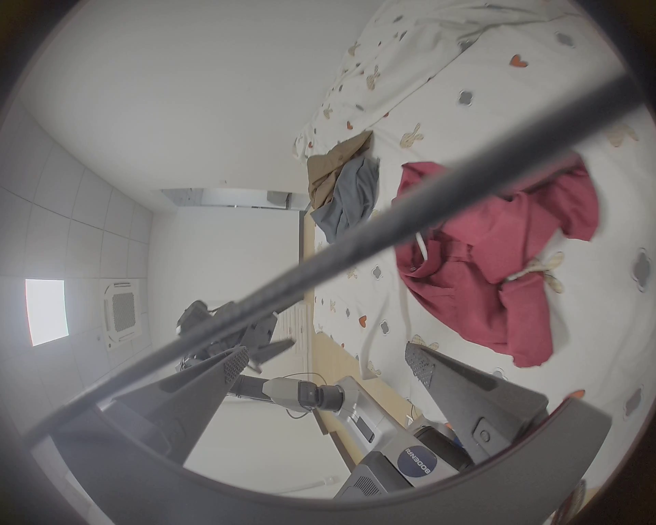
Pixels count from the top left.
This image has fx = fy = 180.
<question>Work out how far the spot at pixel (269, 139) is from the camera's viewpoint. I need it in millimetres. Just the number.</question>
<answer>1237</answer>
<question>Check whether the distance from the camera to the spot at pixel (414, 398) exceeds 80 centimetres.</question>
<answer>no</answer>
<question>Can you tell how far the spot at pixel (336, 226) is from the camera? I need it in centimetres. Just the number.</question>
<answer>62.7</answer>
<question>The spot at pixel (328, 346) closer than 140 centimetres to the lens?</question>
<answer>no</answer>
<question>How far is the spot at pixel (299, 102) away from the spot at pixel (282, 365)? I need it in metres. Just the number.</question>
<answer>3.176</answer>
